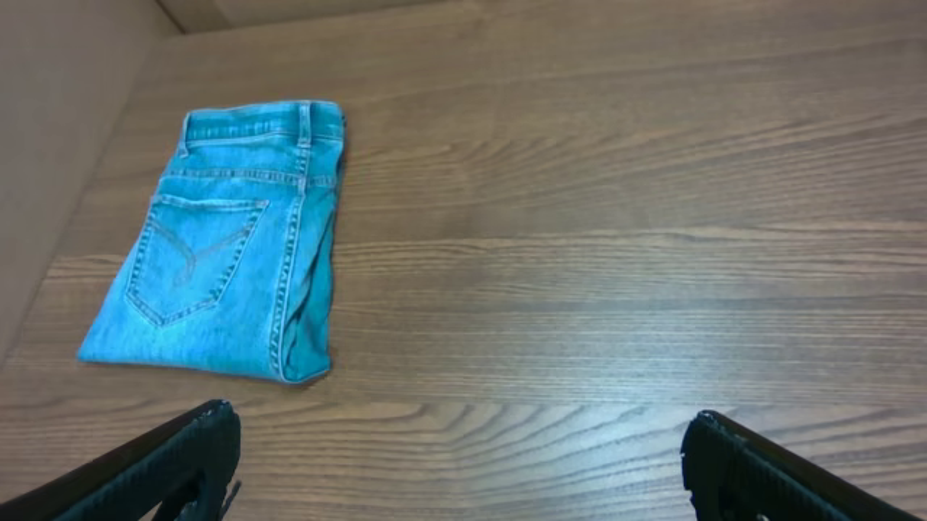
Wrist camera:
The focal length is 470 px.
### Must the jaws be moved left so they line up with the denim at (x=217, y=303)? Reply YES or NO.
YES

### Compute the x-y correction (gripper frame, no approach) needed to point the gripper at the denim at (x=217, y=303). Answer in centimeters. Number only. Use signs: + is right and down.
-23.4, 15.8

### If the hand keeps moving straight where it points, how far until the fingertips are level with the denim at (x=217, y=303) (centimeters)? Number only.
30.9

